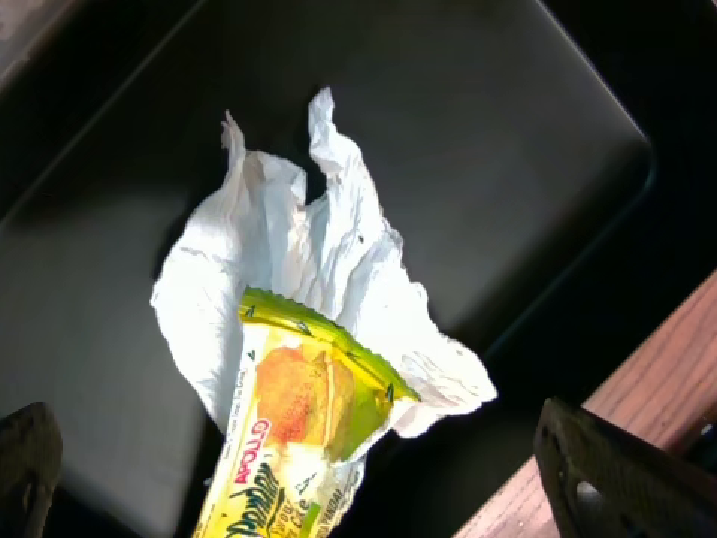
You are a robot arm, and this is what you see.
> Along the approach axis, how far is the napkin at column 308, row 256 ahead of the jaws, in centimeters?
Roughly 7.3 cm.
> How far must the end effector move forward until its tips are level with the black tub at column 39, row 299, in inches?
Roughly 3.0 in.
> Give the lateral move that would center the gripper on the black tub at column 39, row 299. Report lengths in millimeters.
Left by 87 mm.
